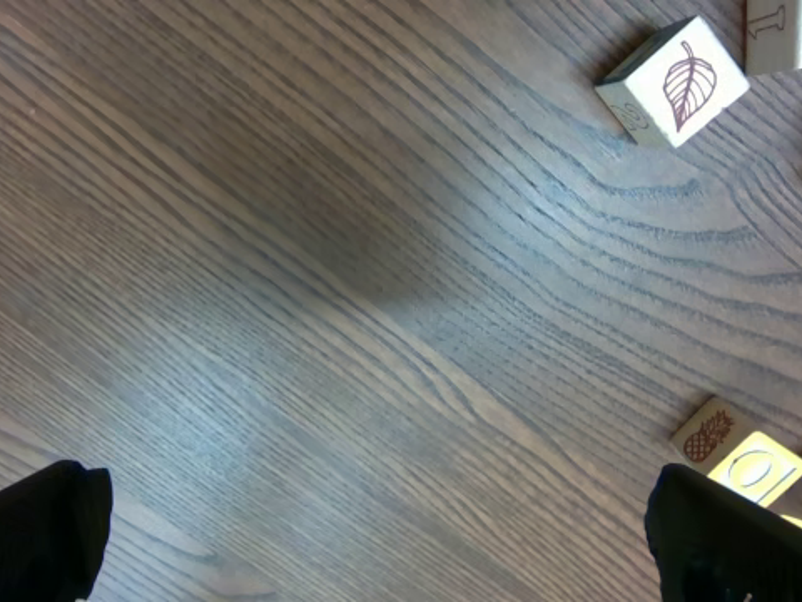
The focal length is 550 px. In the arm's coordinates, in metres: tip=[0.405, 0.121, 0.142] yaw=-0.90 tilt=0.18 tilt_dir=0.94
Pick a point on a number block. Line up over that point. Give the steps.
Number block: pixel (677, 82)
Spot straight below the gripper: (372, 286)
Gap right in the picture: about 0.100 m
Gap up in the picture: about 0.081 m
Picture right, in the arm's axes = (cos(yaw), sin(yaw)) = (cos(-0.90), sin(-0.90)) = (0.622, -0.783)
Picture up, in the arm's axes = (-sin(yaw), cos(yaw)) = (0.783, 0.622)
Move = gap right * picture right + gap up * picture up = 0.100 * (0.622, -0.783) + 0.081 * (0.783, 0.622) = (0.126, -0.028) m
New position = tip + move = (0.405, 0.121) + (0.126, -0.028) = (0.531, 0.093) m
Distance to move = sqrt(0.126^2 + (-0.028)^2) = 0.129 m
Lined up already (within 0.02 m)? 0.129 >= 0.02, so no
